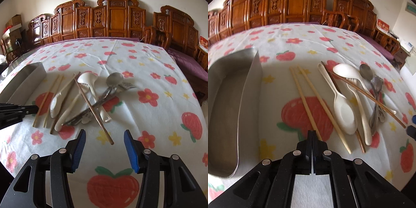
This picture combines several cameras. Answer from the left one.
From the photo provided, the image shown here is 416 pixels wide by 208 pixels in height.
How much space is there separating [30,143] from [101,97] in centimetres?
19.0

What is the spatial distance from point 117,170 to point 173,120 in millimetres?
157

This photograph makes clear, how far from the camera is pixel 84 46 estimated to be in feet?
1.572

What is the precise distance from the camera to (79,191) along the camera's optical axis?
0.104 m

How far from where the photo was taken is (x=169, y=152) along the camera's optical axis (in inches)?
5.26

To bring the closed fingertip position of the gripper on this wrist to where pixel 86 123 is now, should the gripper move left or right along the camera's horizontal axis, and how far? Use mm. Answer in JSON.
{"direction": "left", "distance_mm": 35}

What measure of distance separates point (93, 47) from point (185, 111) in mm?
499

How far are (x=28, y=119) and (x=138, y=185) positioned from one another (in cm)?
26.8

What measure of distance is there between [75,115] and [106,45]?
0.435m

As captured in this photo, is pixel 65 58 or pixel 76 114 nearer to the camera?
pixel 76 114

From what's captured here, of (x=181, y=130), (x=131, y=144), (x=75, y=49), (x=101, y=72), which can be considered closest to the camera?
(x=131, y=144)

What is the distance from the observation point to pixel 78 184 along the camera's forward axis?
0.112m

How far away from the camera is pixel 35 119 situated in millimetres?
188

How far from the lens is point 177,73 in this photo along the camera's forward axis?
298 millimetres

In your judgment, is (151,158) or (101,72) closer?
(151,158)

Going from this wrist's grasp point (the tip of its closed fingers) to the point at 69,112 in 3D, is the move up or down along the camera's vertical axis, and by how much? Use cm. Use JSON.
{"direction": "up", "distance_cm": 2.5}

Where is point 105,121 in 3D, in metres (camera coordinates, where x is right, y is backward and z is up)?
(0.003, -0.177, -0.031)

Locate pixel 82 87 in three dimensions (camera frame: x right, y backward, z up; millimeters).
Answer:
(-54, -245, 43)

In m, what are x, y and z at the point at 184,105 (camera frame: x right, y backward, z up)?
(0.215, -0.197, -0.002)

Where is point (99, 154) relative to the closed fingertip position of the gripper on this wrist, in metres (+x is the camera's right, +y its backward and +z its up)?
(-0.009, -0.016, -0.040)

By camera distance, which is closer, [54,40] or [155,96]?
[155,96]

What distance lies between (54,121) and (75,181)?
0.126 m

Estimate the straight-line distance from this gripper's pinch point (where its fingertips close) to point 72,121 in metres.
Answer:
0.084

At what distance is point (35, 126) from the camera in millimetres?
178

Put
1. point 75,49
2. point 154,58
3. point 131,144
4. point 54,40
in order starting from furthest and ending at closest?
point 54,40, point 75,49, point 154,58, point 131,144

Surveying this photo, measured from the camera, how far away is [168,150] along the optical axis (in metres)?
0.137

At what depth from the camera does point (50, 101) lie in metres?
0.224
